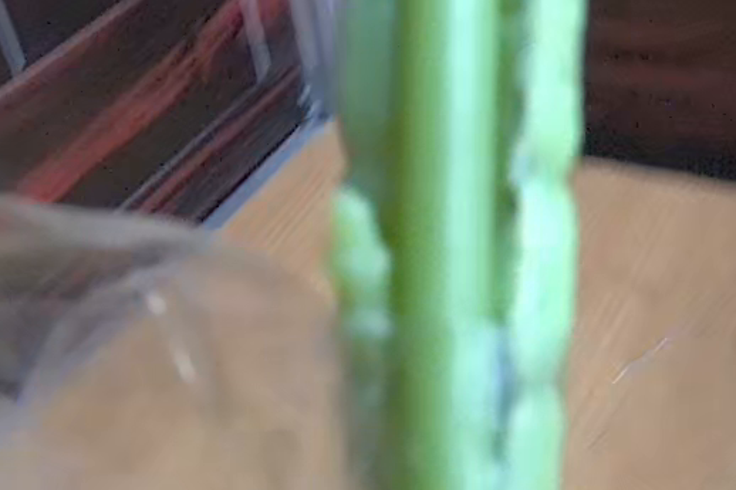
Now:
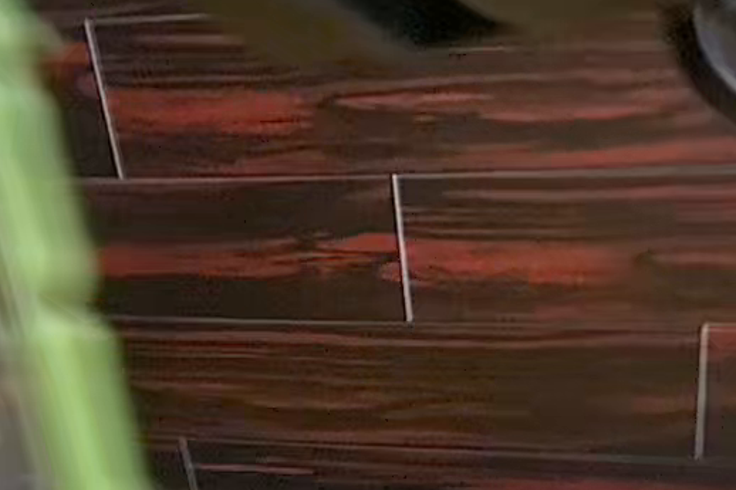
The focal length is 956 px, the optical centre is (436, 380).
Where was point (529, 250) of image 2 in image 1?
out of view
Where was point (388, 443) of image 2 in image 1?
[701, 92]
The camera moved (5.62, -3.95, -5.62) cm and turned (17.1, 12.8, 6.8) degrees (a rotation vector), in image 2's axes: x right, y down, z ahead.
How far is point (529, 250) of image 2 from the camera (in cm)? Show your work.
Match in image 1: out of view, so can't triangulate
Depth by eye ≈ 68.5 cm
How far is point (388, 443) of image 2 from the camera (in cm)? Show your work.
Match in image 1: (701, 92)
Lens distortion: small, but non-square pixels can throw off triangulation
Depth by eye ≈ 78.1 cm
